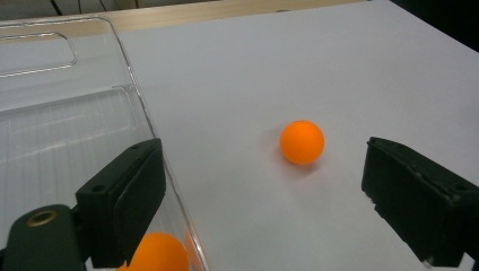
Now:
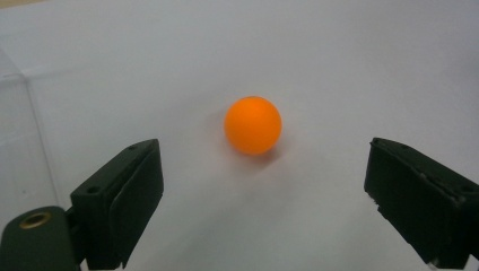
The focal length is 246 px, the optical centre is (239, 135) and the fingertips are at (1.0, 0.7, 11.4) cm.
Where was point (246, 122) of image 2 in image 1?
[299, 138]
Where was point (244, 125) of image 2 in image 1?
[298, 141]
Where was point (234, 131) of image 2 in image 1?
[287, 145]
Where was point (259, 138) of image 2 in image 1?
[308, 151]
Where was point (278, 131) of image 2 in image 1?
[321, 148]
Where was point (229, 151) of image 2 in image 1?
[281, 161]
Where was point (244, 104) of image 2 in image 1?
[297, 125]
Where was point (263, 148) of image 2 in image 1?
[308, 160]
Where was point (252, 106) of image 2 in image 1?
[303, 127]
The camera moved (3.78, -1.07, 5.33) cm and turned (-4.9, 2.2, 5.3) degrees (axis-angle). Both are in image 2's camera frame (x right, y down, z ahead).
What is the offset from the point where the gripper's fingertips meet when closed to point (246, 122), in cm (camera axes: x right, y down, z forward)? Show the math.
Same point in image 1: (299, 138)
Lens distortion: small
Without the rotation = (299, 138) rotated by (4.9, -2.2, -5.3) degrees = (288, 112)
Parallax in x = 288 - 246 = 42 px
Pixels from centre = 288 - 239 = 49 px
Depth = (focal length · move right - pixels from centre · move ahead) / parallax = (246 · 3.78 - 49 · 5.33) / 42 = (929.88 - 261.17) / 42 = 668.71 / 42 = 15.9 cm
Right of the camera = (x - centre x) · depth / focal length = (246 - 239) · 15.9 / 246 = 0.5 cm
Down from the camera = (y - centre y) · depth / focal length = (122 - 135) · 15.9 / 246 = -0.8 cm
Offset = (right, down, depth) - fingertips = (0.5, -0.8, 15.9) - (1.0, 0.7, 11.4) = (-0.5, -1.5, 4.5) cm
Is that point where the fingertips would close? no
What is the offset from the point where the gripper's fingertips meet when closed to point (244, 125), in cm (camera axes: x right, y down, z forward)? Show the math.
Same point in image 1: (298, 141)
Lens distortion: small
Without the rotation = (298, 141) rotated by (4.9, -2.2, -5.3) degrees = (288, 115)
Parallax in x = 288 - 244 = 44 px
Pixels from centre = 288 - 239 = 49 px
Depth = (focal length · move right - pixels from centre · move ahead) / parallax = (246 · 3.78 - 49 · 5.33) / 44 = (929.88 - 261.17) / 44 = 668.71 / 44 = 15.2 cm
Right of the camera = (x - centre x) · depth / focal length = (244 - 239) · 15.2 / 246 = 0.3 cm
Down from the camera = (y - centre y) · depth / focal length = (125 - 135) · 15.2 / 246 = -0.6 cm
Offset = (right, down, depth) - fingertips = (0.3, -0.6, 15.2) - (1.0, 0.7, 11.4) = (-0.7, -1.3, 3.8) cm
Is that point where the fingertips would close? no
